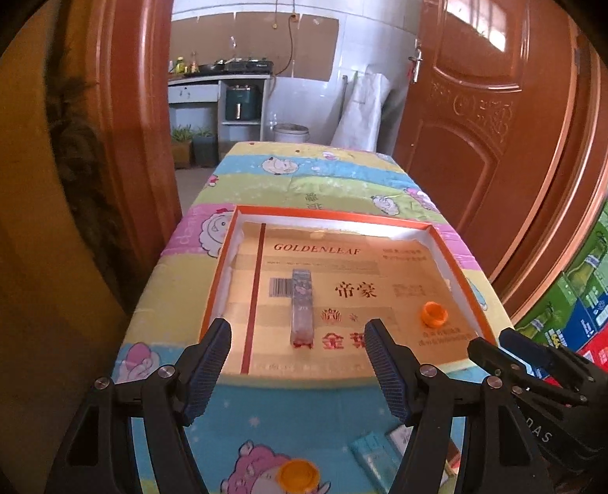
How far back from the lens is the cartoon-sheep tablecloth at pixel (265, 414)? Answer in inches. Reply in plain English. -> Estimated at 6.2 inches.
Quick one: how much further out is the spot at pixel (195, 114) than the spot at pixel (407, 263)? Answer in inches. Reply in plain English. -> My estimate is 52.4 inches.
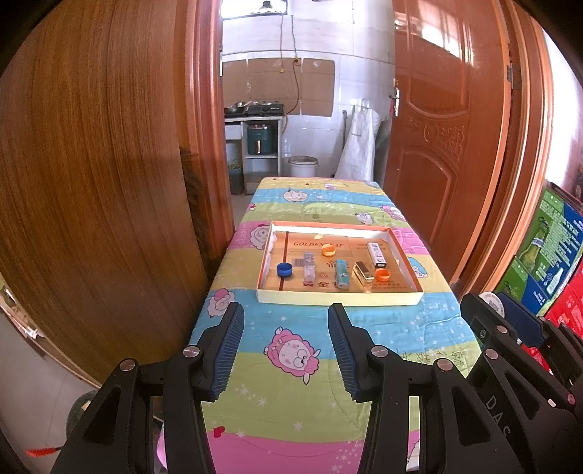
How far back from the lens is the bright cartoon cloth at pixel (292, 379)? Answer in inches. Reply in plain English. -> Estimated at 10.6 inches.
Quick one: how much further out is the spot at pixel (400, 127) than the spot at pixel (311, 288)? Answer in inches. Reply in plain English. -> My estimate is 25.5 inches.
